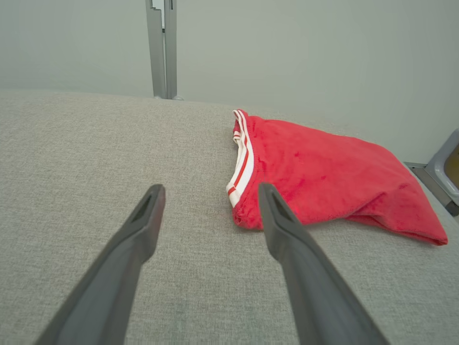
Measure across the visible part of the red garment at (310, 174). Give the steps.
True size ≈ 17.1 cm
Edge pixels: (235, 168), (419, 184)
Apparent size = √((419 - 235)² + (184 - 168)²) = 185 px
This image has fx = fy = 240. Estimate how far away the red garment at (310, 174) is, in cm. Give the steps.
Depth = focal length × true size / apparent size = 240 × 17.1 / 185 = 22.2 cm
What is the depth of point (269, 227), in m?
0.089
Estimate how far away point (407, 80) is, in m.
0.594
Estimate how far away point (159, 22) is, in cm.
57.1
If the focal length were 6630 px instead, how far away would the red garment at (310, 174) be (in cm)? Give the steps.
Depth = focal length × true size / apparent size = 6630 × 17.1 / 185 = 612.8 cm
